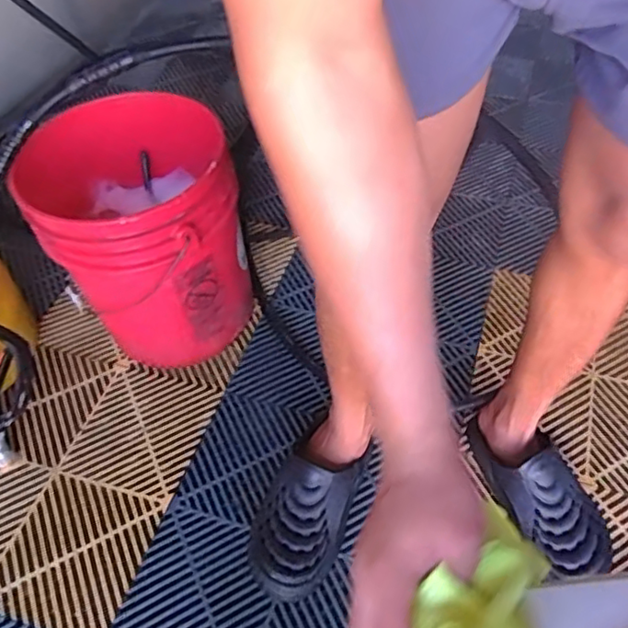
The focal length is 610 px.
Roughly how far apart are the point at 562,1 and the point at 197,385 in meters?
0.827

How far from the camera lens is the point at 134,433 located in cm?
103.1

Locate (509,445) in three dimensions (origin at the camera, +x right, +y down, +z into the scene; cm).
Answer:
(27.1, 18.1, 83.2)

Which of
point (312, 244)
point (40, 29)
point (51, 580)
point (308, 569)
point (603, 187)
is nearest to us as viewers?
point (312, 244)

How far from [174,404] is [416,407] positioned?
29.62 inches

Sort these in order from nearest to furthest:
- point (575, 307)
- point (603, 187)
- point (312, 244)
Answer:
point (312, 244)
point (603, 187)
point (575, 307)

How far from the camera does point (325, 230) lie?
1.090 ft

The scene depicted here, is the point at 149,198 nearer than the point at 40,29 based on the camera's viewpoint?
Yes

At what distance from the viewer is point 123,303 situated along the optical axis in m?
0.912

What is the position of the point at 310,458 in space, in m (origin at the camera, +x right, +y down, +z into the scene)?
(-0.003, 0.203, 0.884)

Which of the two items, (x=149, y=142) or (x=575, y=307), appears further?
(x=149, y=142)

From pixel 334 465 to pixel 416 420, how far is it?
0.517 meters

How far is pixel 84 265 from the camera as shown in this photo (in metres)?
0.867

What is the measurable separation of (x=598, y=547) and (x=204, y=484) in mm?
567

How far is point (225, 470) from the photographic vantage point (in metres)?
0.975

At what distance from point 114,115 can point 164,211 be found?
28.2 cm

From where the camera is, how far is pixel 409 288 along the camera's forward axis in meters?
0.359

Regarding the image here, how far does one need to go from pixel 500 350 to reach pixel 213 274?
506 mm

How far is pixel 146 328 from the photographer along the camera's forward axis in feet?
3.180

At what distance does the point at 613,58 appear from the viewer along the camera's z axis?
18.21 inches

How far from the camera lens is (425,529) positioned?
36.8 cm

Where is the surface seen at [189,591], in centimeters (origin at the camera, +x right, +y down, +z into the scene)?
(-16.6, 37.7, 87.6)

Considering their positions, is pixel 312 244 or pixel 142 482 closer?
pixel 312 244
